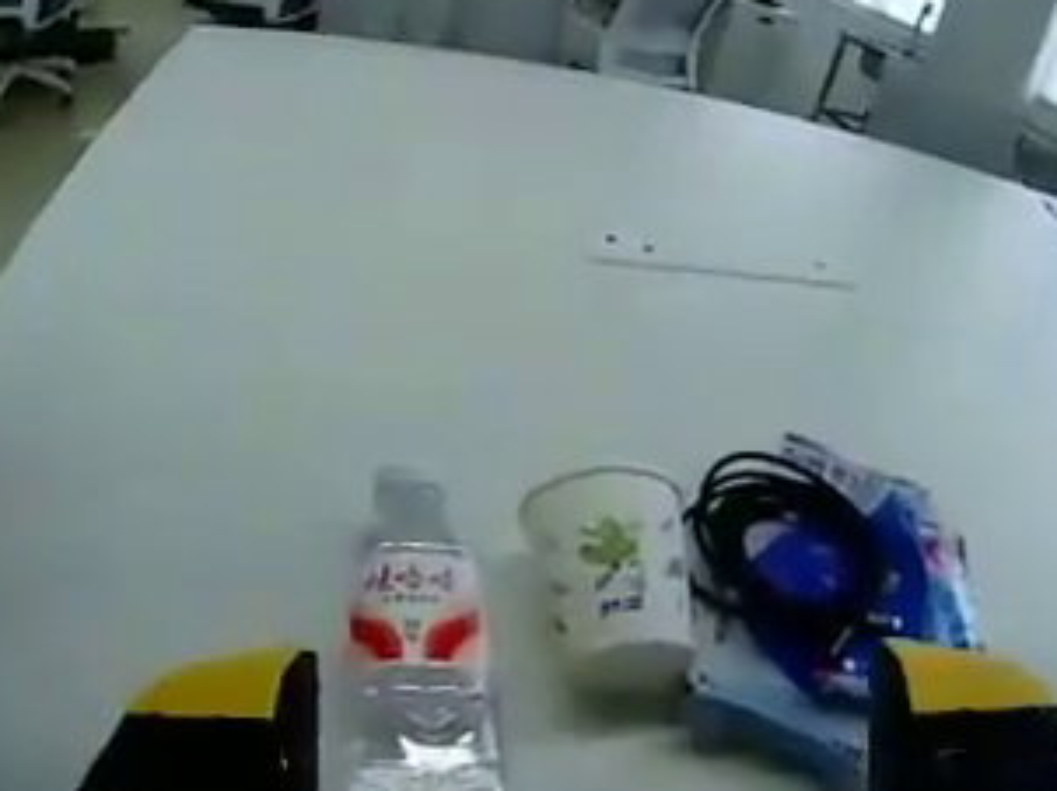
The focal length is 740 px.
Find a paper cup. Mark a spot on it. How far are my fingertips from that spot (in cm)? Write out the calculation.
Where the fingertips would meet: pixel (581, 618), depth ≈ 12.4 cm
Paper cup: pixel (614, 558), depth ≈ 27.8 cm
Ahead = object depth - fingertip depth = 27.8 - 12.4 = 15.4 cm
Right of the fingertips ≈ 1.0 cm
Down from the fingertips ≈ 3.7 cm
Total distance = √(ahead² + right² + down²) = √(15.4² + 1.0² + 3.7²) = 15.9 cm
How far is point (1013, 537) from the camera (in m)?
0.439
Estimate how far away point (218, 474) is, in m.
0.319
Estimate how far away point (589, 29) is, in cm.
257.8
